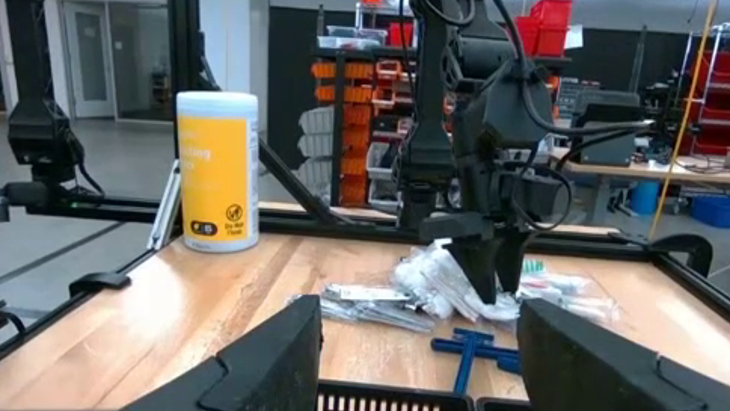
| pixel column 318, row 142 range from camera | 2.89 meters |
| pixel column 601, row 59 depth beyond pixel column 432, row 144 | 3.90 meters |
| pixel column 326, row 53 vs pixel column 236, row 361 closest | Pixel column 236, row 361 |
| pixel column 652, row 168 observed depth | 2.19 meters |
